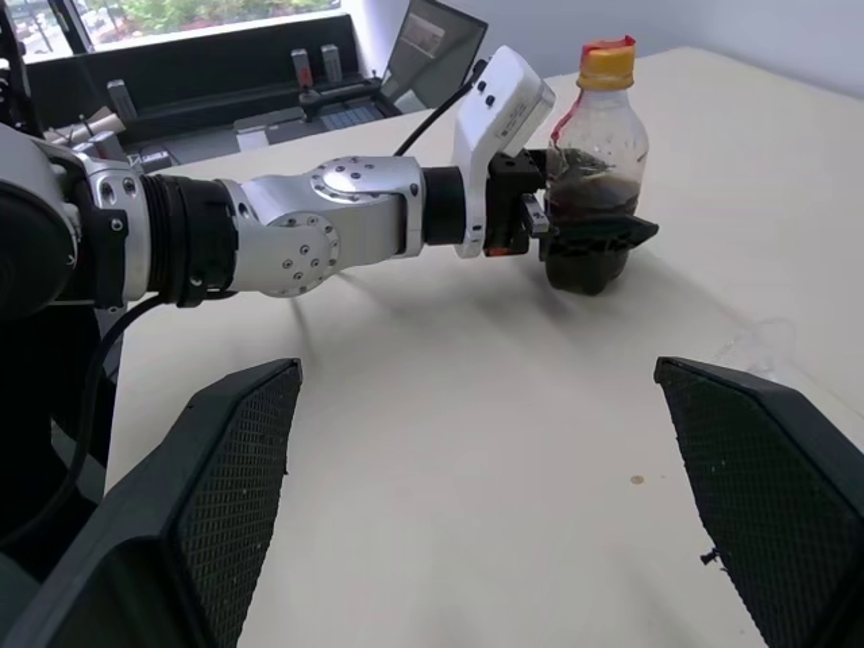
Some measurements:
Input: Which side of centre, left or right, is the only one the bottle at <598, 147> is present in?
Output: right
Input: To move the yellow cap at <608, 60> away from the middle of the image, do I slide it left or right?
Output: right
